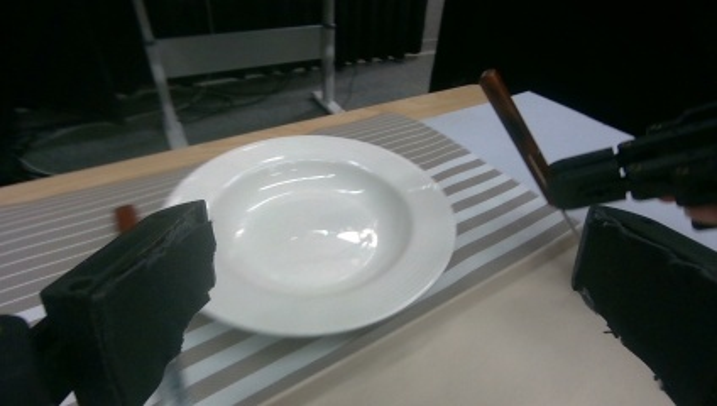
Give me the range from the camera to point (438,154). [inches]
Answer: 16.2 in
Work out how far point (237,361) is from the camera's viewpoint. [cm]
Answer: 21.6 cm
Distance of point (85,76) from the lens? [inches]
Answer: 52.1 in
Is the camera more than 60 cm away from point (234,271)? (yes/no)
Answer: no
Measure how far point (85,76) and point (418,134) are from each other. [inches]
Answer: 56.3 in
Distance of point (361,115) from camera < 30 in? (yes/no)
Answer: yes
